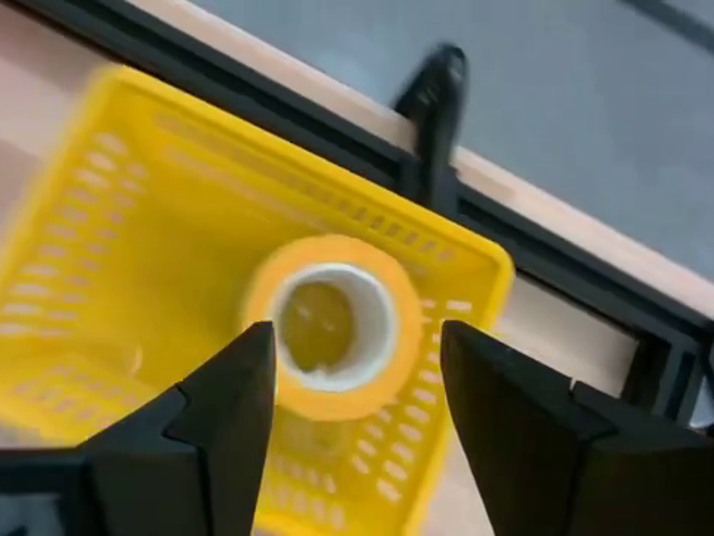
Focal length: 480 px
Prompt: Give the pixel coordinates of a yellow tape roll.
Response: 329,326

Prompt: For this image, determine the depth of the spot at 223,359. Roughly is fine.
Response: approximately 8 centimeters

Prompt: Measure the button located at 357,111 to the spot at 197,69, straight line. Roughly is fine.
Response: No button in view, so I can't say.

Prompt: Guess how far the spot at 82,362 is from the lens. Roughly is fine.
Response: approximately 19 centimeters

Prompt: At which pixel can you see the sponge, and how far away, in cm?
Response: This image doesn't seem to have a sponge in it.

